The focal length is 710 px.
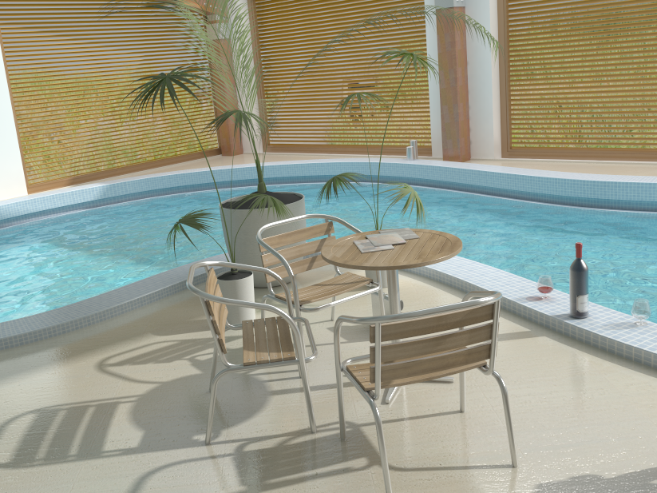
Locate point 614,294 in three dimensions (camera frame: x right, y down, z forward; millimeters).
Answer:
(2147, 358, 5402)

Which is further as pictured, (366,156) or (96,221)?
(366,156)

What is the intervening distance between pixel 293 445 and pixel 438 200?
6.45 meters

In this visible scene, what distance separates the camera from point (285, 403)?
3.57 metres

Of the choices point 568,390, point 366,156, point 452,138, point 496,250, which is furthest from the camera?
point 366,156

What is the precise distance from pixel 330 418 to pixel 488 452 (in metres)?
0.76

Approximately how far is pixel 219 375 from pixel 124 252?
515 cm

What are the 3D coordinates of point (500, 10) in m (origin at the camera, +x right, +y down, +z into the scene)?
(2.41, -3.31, 9.95)

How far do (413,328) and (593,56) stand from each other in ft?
26.7

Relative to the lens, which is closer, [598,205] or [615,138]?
[598,205]

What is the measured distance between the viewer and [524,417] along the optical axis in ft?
10.7

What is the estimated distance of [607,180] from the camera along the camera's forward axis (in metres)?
7.87

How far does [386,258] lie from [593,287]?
2885 mm

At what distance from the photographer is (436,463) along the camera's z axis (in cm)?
295

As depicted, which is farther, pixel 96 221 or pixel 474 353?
pixel 96 221

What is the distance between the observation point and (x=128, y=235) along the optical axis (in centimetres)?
878

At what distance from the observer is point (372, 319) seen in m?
2.62

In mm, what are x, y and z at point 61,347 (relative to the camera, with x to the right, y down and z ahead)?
(-1722, 655, 4543)

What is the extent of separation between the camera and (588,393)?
3.42 m

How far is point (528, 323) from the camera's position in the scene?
4.32 metres

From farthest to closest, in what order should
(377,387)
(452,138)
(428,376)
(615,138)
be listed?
(452,138)
(615,138)
(428,376)
(377,387)

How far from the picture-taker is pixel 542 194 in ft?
28.2

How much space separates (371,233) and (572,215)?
186 inches
